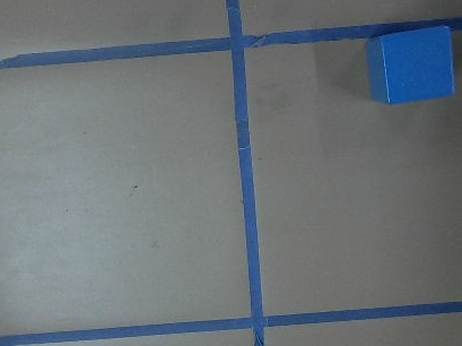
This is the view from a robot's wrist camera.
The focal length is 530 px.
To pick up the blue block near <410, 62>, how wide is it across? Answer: 61 mm
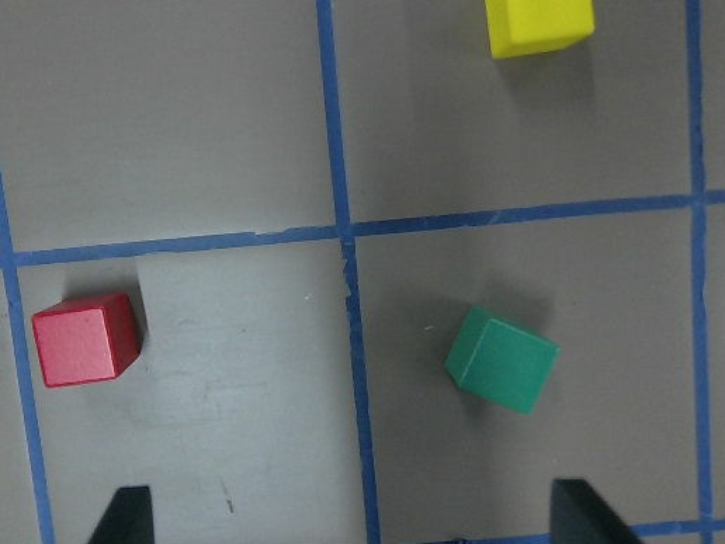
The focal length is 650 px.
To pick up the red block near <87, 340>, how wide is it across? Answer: 65 mm
